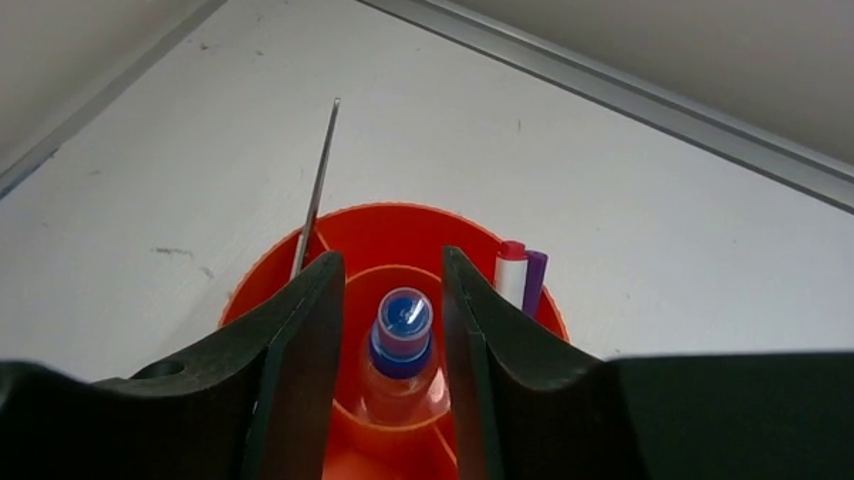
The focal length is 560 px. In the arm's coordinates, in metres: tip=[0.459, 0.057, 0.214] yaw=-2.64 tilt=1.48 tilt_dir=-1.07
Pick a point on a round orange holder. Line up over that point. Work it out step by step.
Round orange holder: pixel (388, 476)
Going straight down, the gripper lands at: (394, 322)
Offset right in the image ≈ -0.003 m
Offset up in the image ≈ -0.029 m
Image right, in the arm's axes = (cos(yaw), sin(yaw)) = (cos(-2.64), sin(-2.64)) = (-0.877, -0.481)
Image up, in the arm's axes = (-sin(yaw), cos(yaw)) = (0.481, -0.877)
Move = offset right × image right + offset up × image up = -0.003 × (-0.877, -0.481) + (-0.029) × (0.481, -0.877) = (-0.011, 0.027) m
Goal = tip + move = (0.459, 0.057) + (-0.011, 0.027) = (0.448, 0.084) m
Length of the move = √((-0.011)² + 0.027²) = 0.029 m
Lined up already (within 0.02 m)? 0.029 ≥ 0.02, so no
